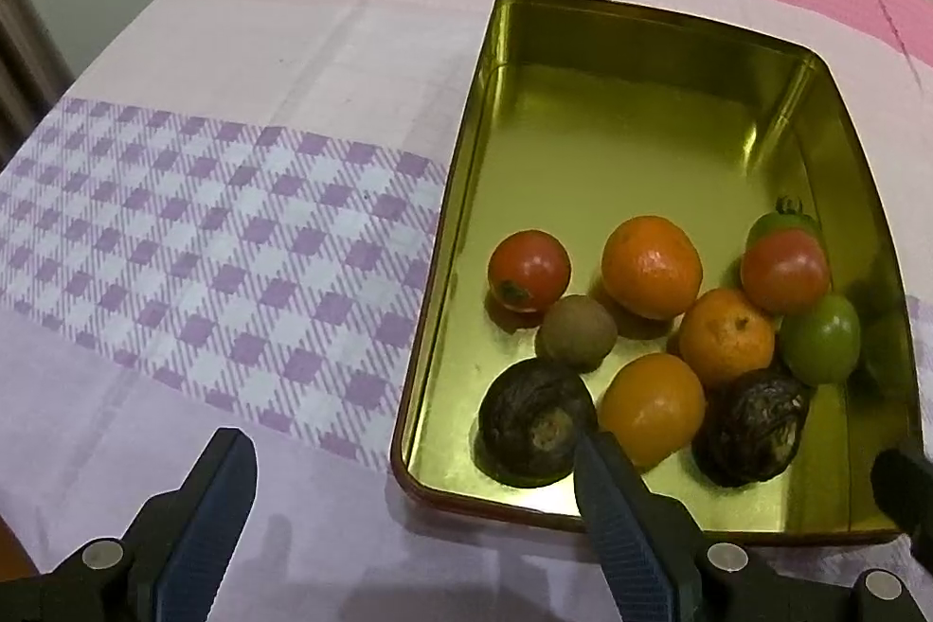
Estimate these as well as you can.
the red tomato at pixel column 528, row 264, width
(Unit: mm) 30 mm
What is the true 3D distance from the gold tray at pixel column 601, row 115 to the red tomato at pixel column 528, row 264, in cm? 11.6 cm
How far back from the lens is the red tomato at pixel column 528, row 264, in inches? 7.9 in
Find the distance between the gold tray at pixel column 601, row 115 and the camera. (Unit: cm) 27.0 cm
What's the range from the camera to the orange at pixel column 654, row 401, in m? 0.171 m
